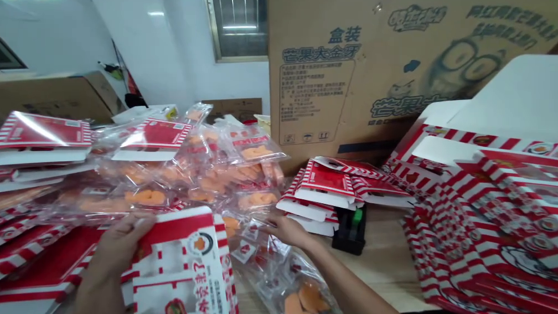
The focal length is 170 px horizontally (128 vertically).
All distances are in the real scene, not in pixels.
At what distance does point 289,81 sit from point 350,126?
26.2 cm

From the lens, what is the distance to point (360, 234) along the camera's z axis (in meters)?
0.409

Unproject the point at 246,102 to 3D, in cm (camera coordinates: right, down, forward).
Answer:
(-38.1, -83.2, 202.1)

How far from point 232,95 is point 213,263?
1989mm

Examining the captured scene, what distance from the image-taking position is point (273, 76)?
43.8 centimetres

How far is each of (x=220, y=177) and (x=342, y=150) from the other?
1.463ft

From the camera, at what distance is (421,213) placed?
47.3 cm

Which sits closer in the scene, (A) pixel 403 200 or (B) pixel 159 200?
(B) pixel 159 200

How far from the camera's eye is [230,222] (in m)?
0.401

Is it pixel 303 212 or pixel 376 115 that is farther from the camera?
pixel 376 115

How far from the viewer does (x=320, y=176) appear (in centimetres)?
52.6

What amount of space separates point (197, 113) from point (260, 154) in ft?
1.192

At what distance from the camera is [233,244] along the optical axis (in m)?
0.377

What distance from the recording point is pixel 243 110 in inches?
77.71

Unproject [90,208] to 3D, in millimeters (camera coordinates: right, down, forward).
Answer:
(-378, 137, 293)

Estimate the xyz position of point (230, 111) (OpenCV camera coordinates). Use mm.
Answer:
(-548, -680, 1934)

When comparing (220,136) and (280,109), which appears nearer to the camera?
(280,109)

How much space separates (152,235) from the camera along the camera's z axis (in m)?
0.222

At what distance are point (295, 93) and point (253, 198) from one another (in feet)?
1.310

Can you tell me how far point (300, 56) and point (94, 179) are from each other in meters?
0.630

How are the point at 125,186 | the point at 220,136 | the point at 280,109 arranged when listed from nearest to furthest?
the point at 125,186 < the point at 280,109 < the point at 220,136

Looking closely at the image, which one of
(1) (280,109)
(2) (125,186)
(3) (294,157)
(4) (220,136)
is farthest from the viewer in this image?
(3) (294,157)

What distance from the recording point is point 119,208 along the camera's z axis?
0.315m
